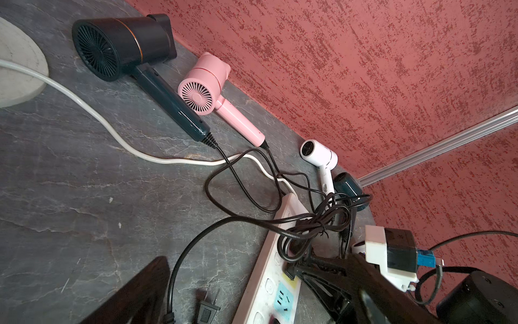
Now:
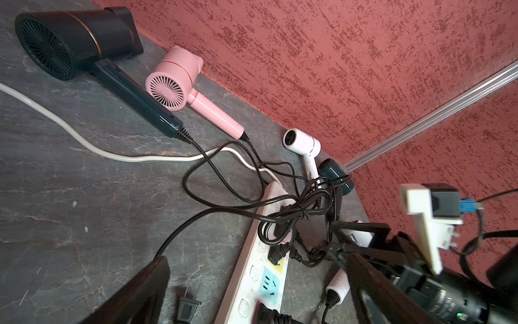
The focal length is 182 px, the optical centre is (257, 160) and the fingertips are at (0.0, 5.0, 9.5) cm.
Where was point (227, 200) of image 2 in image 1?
[245, 207]
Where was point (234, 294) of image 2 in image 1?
[249, 306]
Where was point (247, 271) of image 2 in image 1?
[263, 284]
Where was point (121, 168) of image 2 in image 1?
[152, 168]
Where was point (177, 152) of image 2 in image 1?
[202, 156]
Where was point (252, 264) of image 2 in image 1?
[268, 277]
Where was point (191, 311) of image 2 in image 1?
[210, 316]
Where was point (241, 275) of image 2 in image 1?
[256, 288]
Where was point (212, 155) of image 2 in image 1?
[234, 162]
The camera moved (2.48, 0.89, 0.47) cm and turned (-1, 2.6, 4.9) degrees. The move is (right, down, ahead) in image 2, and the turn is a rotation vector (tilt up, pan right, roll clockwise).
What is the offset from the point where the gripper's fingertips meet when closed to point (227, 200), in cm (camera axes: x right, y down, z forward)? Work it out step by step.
Same point in image 1: (245, 207)
Lens distortion: small
With the camera's turn undone = (245, 207) rotated by (1, -2.6, -4.9) degrees = (241, 205)
Disparity in x = 241 - 227 = 14 px
Pixels from centre = 241 - 257 = -16 px
Depth = (focal length × move right - pixels from centre × move ahead) / disparity = (182 × 2.48 - (-16) × 0.47) / 14 = (451.36 - (-7.52)) / 14 = 458.88 / 14 = 32.8 cm
Right of the camera ≈ -5.4 cm
Down from the camera ≈ 6.6 cm
Offset = (right, down, depth) - fingertips = (-5.4, 6.6, 32.8) - (0.0, 5.0, 9.5) = (-5.4, 1.6, 23.3) cm
Between the fingers? no
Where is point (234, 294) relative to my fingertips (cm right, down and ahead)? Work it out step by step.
Same point in image 1: (249, 306)
Lens distortion: small
With the camera's turn undone = (249, 306) rotated by (1, -2.6, -4.9) degrees = (253, 302)
Disparity in x = 253 - 234 = 19 px
Pixels from centre = 253 - 257 = -4 px
Depth = (focal length × move right - pixels from centre × move ahead) / disparity = (182 × 2.48 - (-4) × 0.47) / 19 = (451.36 - (-1.88)) / 19 = 453.24 / 19 = 23.9 cm
Right of the camera ≈ -3.0 cm
Down from the camera ≈ 16.5 cm
Offset = (right, down, depth) - fingertips = (-3.0, 16.5, 23.9) - (0.0, 5.0, 9.5) = (-3.0, 11.5, 14.4) cm
Between the fingers? no
